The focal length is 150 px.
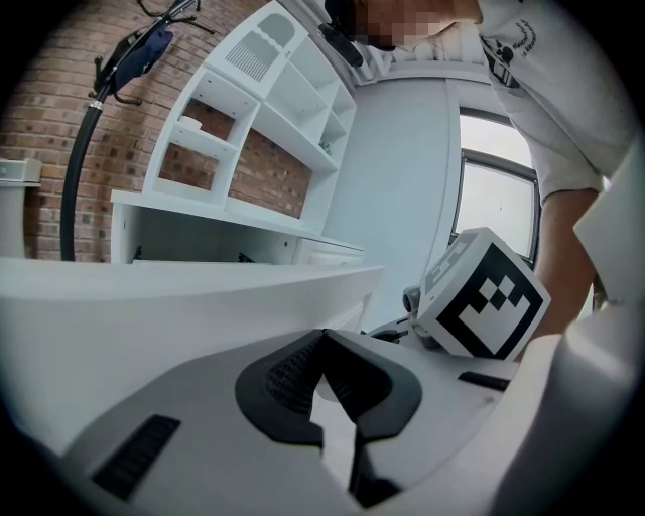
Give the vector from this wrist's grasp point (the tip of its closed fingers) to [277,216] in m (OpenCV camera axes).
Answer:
(-0.325, -0.336, 0.938)

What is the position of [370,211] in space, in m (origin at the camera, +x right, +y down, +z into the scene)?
(0.399, -0.373, 1.217)

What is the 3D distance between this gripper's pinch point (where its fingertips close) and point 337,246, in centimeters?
52.8

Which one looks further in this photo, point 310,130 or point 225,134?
point 310,130

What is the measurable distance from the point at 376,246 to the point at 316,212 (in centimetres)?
54.8

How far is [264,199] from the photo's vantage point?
1.00 metres

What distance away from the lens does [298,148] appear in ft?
2.89

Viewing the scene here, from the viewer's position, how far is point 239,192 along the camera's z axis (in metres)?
0.84

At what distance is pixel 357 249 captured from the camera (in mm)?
833

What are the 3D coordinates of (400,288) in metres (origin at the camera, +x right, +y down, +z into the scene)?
(0.608, 0.256, 1.104)

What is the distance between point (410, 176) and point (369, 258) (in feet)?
2.48

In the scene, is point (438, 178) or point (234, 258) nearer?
point (234, 258)

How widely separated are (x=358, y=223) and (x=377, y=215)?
0.17 meters

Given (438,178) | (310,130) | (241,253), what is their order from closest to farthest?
(241,253) < (310,130) < (438,178)

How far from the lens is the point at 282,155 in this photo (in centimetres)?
98.9

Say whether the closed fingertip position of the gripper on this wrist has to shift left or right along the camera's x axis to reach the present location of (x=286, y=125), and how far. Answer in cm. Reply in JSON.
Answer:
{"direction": "left", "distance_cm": 19.3}

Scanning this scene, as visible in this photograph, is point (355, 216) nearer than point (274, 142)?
No

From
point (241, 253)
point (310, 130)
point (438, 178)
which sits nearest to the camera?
point (241, 253)

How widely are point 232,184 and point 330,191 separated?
683mm

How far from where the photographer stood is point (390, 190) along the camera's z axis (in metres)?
1.14

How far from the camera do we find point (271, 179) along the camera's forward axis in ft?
3.27

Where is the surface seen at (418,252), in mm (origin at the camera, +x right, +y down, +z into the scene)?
(728, -26, 1048)

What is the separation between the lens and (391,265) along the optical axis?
1.14m

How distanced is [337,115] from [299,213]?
93.3 cm

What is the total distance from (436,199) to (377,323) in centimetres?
109.8

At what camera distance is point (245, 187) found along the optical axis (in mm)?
865

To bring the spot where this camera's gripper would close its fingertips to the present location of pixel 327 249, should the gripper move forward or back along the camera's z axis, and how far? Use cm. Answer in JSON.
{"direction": "forward", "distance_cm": 46.2}
